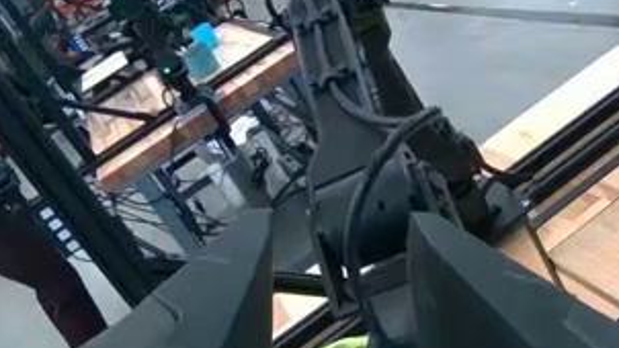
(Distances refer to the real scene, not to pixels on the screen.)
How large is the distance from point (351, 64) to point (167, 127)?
1676 millimetres

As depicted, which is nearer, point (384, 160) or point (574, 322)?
point (574, 322)

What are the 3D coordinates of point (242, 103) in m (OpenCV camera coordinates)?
(-0.210, -0.224, 2.081)

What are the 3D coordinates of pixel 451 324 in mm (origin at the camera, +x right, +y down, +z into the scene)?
(18, 19, 89)

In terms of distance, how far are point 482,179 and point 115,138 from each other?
152.8 cm

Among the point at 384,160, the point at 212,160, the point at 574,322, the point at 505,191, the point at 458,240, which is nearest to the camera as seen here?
the point at 574,322

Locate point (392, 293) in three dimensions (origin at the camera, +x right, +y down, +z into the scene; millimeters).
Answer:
(42, 60, 346)

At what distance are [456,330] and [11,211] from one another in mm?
2107

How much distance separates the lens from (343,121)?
1.391ft

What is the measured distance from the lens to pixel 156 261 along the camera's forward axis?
2.326ft

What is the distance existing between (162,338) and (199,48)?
8.321 feet

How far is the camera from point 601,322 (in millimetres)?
72

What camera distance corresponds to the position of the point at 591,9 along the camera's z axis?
3.03 meters

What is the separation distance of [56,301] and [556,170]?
1797 mm

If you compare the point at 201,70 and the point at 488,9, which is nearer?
the point at 201,70

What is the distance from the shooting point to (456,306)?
8.7cm

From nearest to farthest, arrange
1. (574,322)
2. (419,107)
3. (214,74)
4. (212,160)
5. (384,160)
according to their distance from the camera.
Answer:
(574,322)
(384,160)
(419,107)
(214,74)
(212,160)

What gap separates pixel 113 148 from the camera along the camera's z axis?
2.07 meters

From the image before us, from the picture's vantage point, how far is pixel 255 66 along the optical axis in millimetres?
2182

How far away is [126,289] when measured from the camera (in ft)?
2.31

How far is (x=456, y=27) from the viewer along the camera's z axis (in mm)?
3630

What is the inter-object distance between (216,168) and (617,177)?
2665 mm

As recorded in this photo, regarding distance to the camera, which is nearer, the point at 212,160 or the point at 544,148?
the point at 544,148
